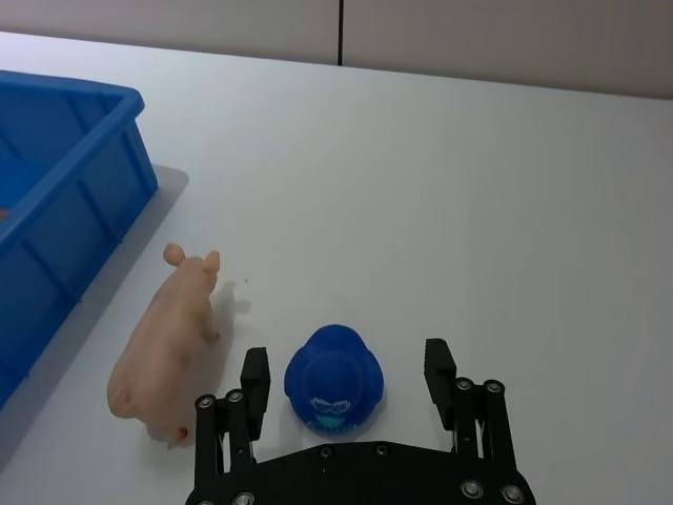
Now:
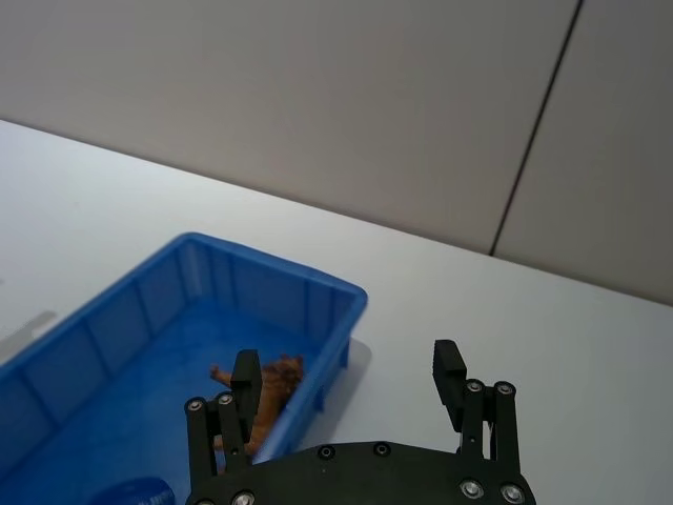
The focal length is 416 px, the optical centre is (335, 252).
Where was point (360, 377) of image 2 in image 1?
[173, 202]
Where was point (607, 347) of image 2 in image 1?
[452, 130]
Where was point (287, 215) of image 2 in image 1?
[95, 58]
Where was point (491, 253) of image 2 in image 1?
[339, 62]
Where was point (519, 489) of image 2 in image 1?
on the gripper
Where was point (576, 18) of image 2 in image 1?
out of view
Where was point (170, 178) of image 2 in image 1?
out of view
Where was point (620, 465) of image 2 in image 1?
[449, 229]
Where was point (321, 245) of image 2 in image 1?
[136, 83]
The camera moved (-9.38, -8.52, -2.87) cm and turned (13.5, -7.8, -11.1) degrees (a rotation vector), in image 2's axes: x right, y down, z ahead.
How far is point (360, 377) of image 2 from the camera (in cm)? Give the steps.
Same point in image 1: (173, 202)
Lens distortion: small
Without the rotation = (173, 202) rotated by (-13.5, 7.8, 11.1) degrees = (239, 276)
Disparity in x = 239 - 360 = -121 px
Pixels from centre = 239 - 335 = -96 px
Depth = (focal length · move right - pixels from centre · move ahead) / disparity = (416 · (-9.38) - (-96) · (-2.87)) / (-121) = (-3902.08 - 275.52) / (-121) = -4177.6 / (-121) = 34.5 cm
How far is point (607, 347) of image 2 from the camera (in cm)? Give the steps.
Same point in image 1: (452, 130)
Lens distortion: small
Without the rotation = (452, 130) rotated by (-13.5, 7.8, 11.1) degrees = (523, 258)
Disparity in y = 258 - 347 = -89 px
Pixels from centre = 258 - 252 = 6 px
Depth = (focal length · move down - pixels from centre · move ahead) / disparity = (416 · (-8.52) - 6 · (-2.87)) / (-89) = (-3544.32 - (-17.22)) / (-89) = -3527.1 / (-89) = 39.6 cm
